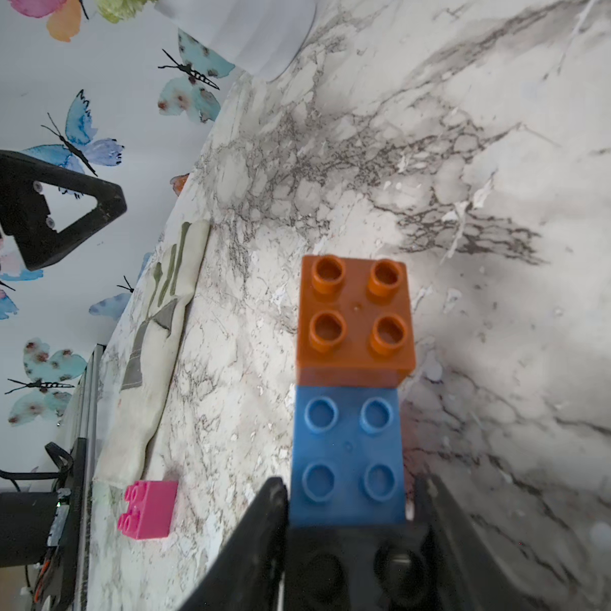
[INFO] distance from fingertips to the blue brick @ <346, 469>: 27 millimeters
